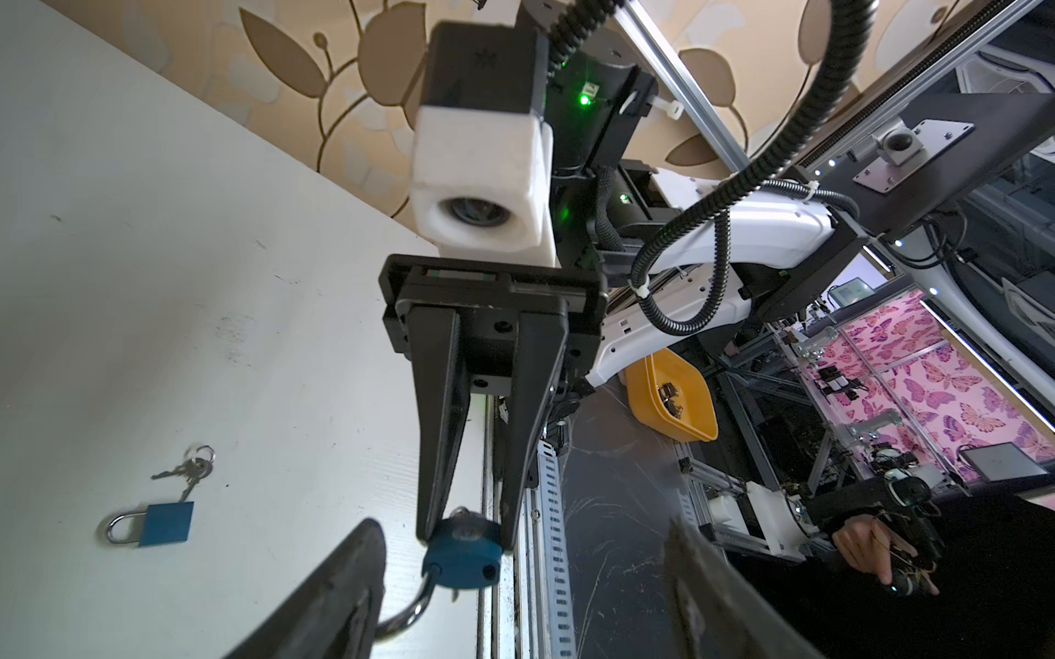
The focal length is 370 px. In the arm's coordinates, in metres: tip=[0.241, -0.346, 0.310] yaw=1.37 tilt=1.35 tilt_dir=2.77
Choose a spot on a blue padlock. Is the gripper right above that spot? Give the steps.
Blue padlock: pixel (463, 550)
Going straight down, the gripper lands at: (442, 584)
Error right in the image ~ 0.001 m
Error up in the image ~ 0.007 m
Image right, in the arm's axes = (cos(yaw), sin(yaw)) = (cos(1.37), sin(1.37)) = (0.199, 0.980)
Image up, in the arm's axes = (-sin(yaw), cos(yaw)) = (-0.980, 0.199)
Move = error right * image right + error up * image up = 0.001 * (0.199, 0.980) + 0.007 * (-0.980, 0.199) = (-0.007, 0.002) m
New position = tip + move = (0.241, -0.346) + (-0.007, 0.002) = (0.234, -0.344) m
Distance to move = sqrt((-0.007)**2 + 0.002**2) = 0.007 m
Lined up (within 0.02 m)? 0.007 < 0.02, so yes
